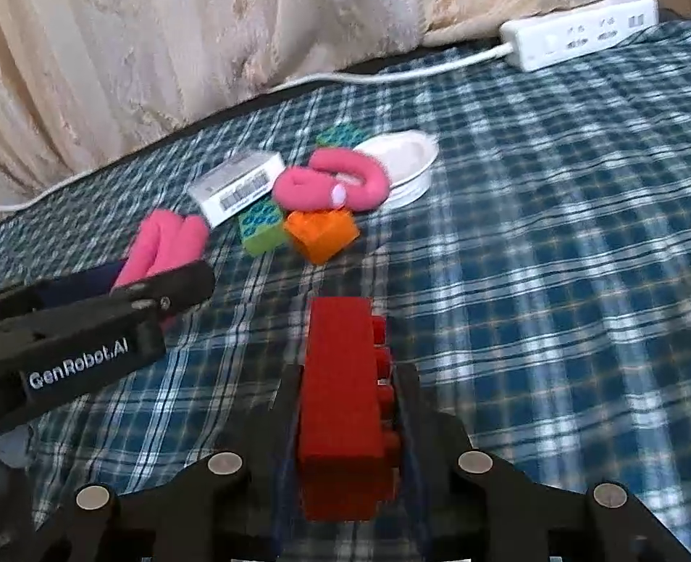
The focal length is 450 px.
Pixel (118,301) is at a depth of 13.6 centimetres.
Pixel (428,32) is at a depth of 41.1 centimetres.
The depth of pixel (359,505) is 9.9 centimetres.
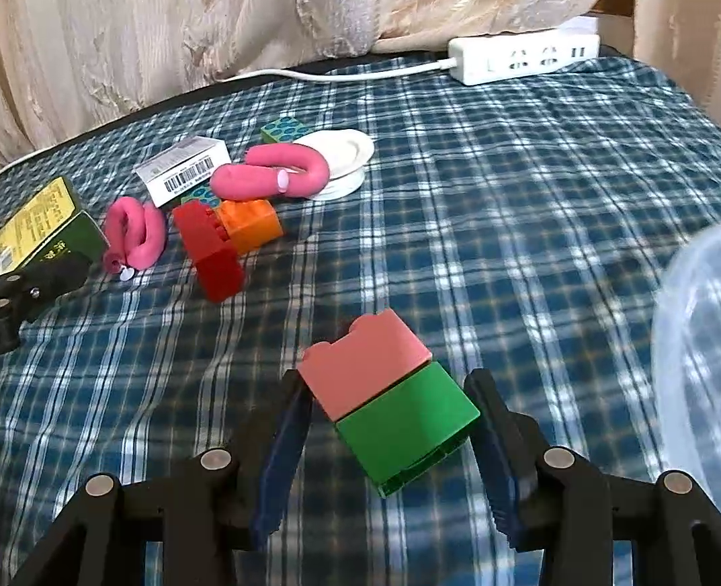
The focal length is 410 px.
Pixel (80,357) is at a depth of 20.9 centimetres.
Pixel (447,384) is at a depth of 10.0 centimetres.
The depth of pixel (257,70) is 45.3 centimetres.
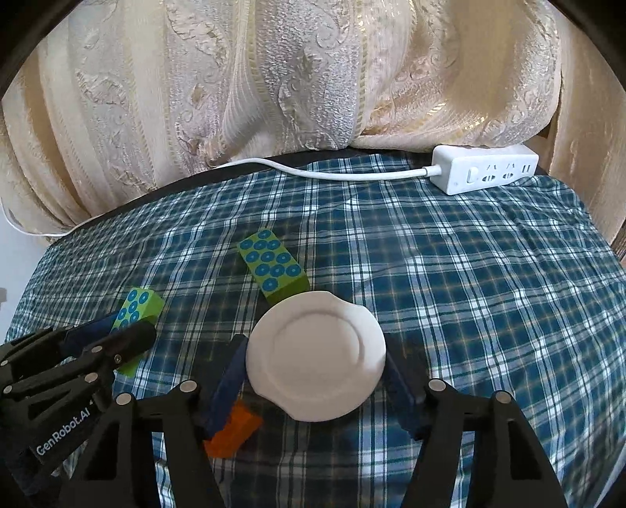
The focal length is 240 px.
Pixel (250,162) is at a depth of 30.0 centimetres.
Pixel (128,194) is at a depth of 32.8 centimetres.
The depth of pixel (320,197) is 22.3 centimetres.
